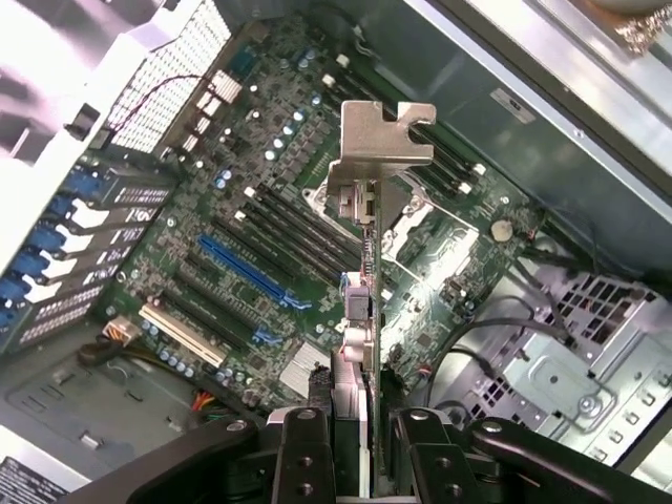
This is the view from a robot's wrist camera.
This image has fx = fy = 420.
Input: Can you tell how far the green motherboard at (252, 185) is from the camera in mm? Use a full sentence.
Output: The distance between the lens and the green motherboard at (252, 185) is 366 millimeters.
